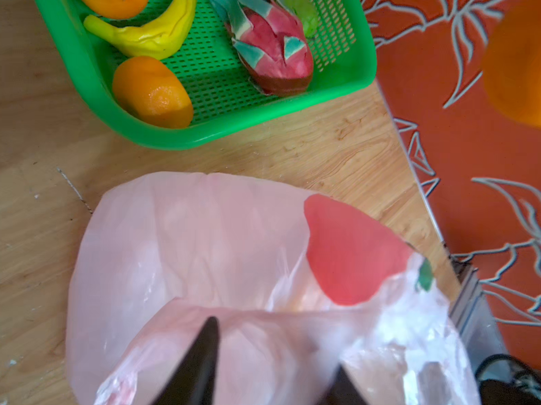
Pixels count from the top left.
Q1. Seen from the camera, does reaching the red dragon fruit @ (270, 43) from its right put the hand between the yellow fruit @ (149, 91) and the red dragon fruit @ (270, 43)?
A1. no

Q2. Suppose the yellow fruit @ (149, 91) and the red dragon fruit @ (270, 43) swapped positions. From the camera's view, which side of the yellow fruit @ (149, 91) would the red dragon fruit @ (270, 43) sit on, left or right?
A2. left

